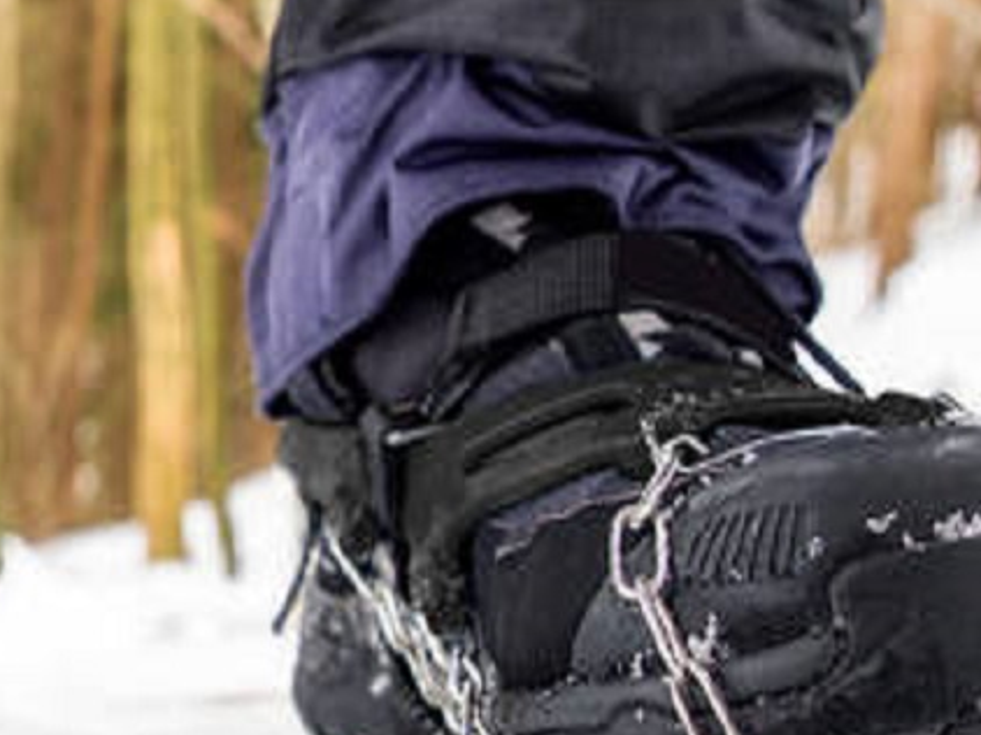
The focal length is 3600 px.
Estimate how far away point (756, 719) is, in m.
0.766
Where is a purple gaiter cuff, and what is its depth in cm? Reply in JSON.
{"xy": [470, 159], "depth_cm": 90.4}
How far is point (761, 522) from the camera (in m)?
0.774
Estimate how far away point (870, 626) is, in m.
0.751
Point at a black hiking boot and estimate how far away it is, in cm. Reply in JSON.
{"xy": [693, 561], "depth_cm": 78.6}
